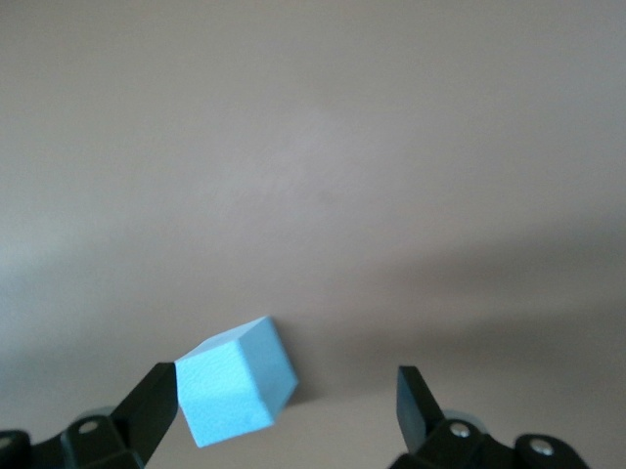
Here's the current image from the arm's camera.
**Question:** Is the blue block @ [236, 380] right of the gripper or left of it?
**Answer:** Left!

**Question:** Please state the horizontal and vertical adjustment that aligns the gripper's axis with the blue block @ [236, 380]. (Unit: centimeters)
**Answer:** Go 3.7 cm left and 3.5 cm down.

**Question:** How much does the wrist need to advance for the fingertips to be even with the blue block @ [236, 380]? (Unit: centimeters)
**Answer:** That'd be 6.1 cm.

